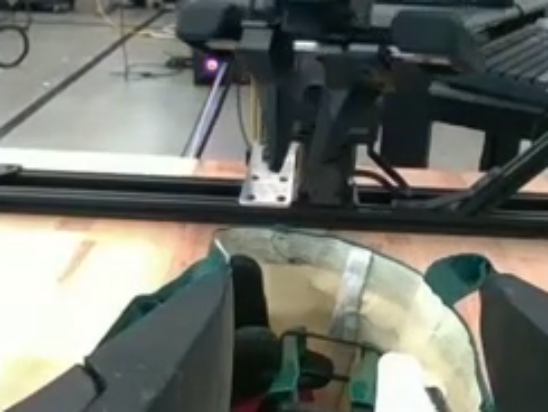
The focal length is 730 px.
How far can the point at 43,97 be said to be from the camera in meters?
3.701

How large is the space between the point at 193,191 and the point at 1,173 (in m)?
0.202

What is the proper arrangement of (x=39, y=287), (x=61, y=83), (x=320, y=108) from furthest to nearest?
(x=61, y=83), (x=39, y=287), (x=320, y=108)

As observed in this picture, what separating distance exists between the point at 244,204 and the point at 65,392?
2.094 feet

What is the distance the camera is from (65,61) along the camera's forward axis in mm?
4441

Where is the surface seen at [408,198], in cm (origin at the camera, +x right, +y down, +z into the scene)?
(13.9, -0.9, 74.9)

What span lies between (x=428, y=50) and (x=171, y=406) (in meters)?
0.367

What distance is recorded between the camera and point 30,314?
21.56 inches

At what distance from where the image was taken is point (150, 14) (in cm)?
528.1

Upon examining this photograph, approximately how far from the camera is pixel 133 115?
139.37 inches

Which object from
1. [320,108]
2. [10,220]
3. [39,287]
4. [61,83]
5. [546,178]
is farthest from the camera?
[61,83]

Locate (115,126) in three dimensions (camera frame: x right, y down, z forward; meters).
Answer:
(-0.739, -0.374, 3.392)

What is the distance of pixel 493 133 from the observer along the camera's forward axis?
957 mm

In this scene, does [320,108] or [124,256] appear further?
[124,256]

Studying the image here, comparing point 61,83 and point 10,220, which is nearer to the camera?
point 10,220

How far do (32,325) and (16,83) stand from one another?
3.706 metres

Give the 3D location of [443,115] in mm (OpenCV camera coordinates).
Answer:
(235, -126, 992)

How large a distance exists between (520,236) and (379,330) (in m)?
0.405

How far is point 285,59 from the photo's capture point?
46.6 centimetres

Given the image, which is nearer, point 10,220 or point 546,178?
point 10,220

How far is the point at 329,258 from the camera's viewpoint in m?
0.363

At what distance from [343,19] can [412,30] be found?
1.92 inches

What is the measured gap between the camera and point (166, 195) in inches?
28.67
